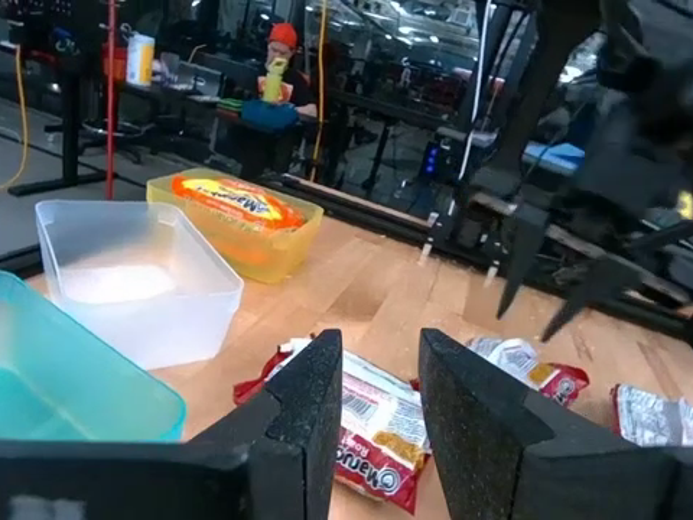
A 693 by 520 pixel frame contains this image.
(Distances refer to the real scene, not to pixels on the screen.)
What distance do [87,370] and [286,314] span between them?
0.725ft

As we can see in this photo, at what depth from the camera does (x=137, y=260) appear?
47.5cm

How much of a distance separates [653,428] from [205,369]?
36.4 centimetres

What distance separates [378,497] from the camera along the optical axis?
281 millimetres

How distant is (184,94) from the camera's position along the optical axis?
6.919ft

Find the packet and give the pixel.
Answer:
(526, 367)

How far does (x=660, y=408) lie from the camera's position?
40.4 cm

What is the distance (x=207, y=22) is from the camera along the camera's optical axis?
317.4 centimetres

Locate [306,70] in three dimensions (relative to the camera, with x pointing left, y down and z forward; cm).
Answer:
(28.6, -135.2, 332.7)

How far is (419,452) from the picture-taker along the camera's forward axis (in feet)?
0.974

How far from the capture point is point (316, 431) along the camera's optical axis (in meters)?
0.066

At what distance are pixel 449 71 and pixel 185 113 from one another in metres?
2.040

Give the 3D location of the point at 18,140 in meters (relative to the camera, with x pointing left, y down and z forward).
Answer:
(2.233, -0.809, 3.095)

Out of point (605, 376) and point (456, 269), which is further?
point (456, 269)

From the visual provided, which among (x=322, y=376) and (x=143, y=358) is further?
(x=143, y=358)

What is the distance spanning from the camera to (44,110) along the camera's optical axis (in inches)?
133.45

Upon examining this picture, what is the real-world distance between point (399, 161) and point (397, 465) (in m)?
3.406

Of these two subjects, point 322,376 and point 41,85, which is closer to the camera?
point 322,376
